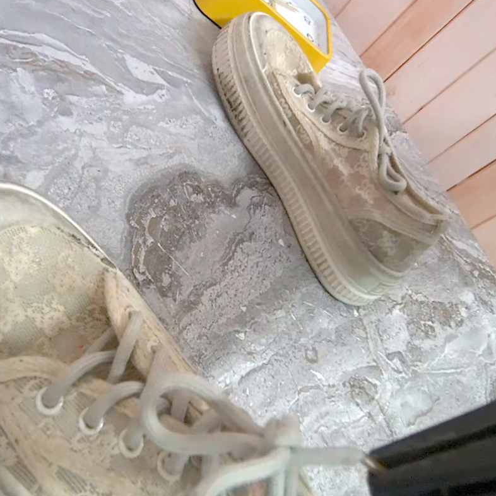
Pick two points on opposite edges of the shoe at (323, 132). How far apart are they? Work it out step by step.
Actual size ≈ 22.6 cm
Endpoints: (257, 12), (403, 276)
Size in pixels = √((403 - 257)² + (276 - 12)²) = 302 px
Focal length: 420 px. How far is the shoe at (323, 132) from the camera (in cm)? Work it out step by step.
Distance from the camera = focal length × actual size / size in pixels = 420 × 22.6 / 302 = 31.4 cm
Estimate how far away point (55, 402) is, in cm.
13.9
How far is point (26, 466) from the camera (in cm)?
12.9
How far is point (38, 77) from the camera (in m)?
0.261
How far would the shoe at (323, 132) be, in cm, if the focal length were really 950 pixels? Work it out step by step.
Distance from the camera = focal length × actual size / size in pixels = 950 × 22.6 / 302 = 71.1 cm
